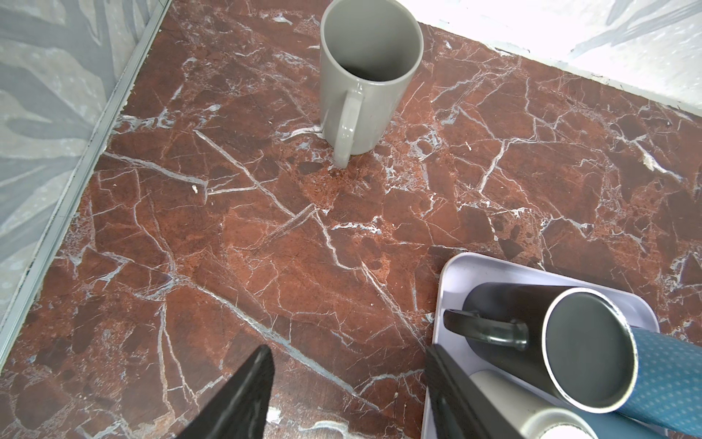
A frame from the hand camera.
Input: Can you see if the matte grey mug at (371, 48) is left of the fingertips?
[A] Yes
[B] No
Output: B
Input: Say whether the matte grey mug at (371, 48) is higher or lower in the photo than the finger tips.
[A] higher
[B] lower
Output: A
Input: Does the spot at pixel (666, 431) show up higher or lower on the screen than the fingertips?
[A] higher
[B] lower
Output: B
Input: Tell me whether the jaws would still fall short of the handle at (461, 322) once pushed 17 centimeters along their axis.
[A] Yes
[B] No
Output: B
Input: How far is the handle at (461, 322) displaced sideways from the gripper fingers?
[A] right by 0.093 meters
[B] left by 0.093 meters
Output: A
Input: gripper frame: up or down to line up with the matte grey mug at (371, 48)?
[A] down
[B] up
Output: B
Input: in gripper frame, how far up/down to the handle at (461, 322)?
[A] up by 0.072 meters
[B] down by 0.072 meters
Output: B
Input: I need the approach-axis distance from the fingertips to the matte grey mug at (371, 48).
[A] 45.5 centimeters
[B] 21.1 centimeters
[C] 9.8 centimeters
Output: B
